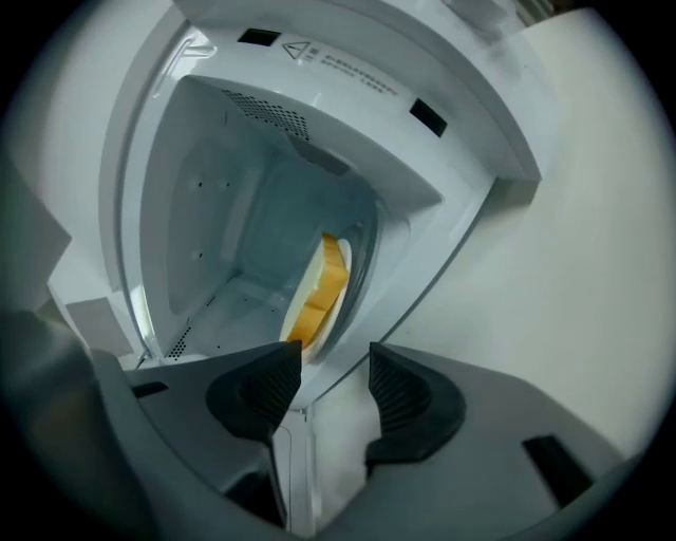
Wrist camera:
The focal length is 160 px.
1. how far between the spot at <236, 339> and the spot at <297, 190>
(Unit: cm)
About 30.6 cm.
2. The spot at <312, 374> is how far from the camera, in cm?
About 15.2 cm.
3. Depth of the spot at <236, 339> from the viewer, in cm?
About 23.4 cm.
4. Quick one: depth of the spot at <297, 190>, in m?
About 0.306 m.
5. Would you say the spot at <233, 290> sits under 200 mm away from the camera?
No.
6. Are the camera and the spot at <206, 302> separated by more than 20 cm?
Yes.
